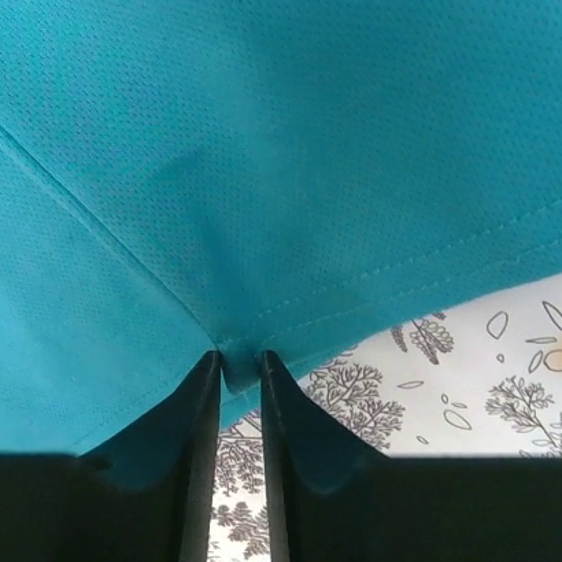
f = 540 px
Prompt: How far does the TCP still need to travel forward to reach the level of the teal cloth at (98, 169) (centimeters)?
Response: 2.6 centimeters

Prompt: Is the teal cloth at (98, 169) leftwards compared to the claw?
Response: yes

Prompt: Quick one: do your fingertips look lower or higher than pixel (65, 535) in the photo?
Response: higher

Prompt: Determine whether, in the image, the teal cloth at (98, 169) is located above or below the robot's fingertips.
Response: above

